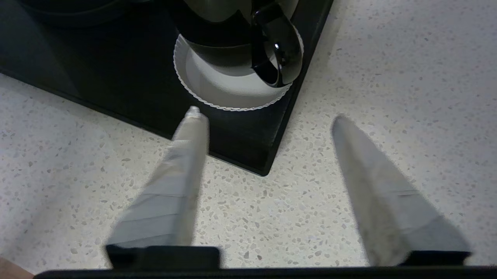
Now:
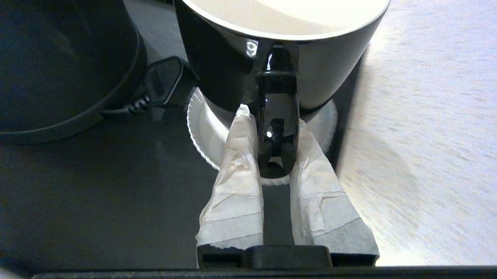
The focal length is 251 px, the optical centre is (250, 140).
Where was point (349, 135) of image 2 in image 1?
[339, 20]
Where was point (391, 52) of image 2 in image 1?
out of view
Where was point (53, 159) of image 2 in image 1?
[104, 37]
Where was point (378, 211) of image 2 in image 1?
[355, 74]
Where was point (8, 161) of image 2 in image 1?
[72, 38]
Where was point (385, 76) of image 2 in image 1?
out of view
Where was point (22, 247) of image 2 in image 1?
[92, 93]
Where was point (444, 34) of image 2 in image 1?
out of view
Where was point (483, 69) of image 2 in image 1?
out of view
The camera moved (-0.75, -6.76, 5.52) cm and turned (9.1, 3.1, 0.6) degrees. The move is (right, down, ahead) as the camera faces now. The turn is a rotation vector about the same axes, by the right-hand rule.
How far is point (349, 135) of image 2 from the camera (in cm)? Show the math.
Same point in image 1: (339, 20)
Lens distortion: small
With the camera's turn undone = (339, 20) rotated by (-9.1, -3.1, -0.6) degrees = (318, 67)
Shift in y = 67 - 135 = -68 px
Pixels from centre = 67 - 140 = -73 px
Depth = (focal length · move down - pixels from centre · move ahead) / shift = (251 · (-6.76) - (-73) · 5.52) / (-68) = (-1696.76 - (-402.96)) / (-68) = -1293.8 / (-68) = 19.0 cm
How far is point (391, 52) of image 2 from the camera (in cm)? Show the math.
Same point in image 1: out of view, so can't triangulate
Estimated depth ≈ 22.7 cm
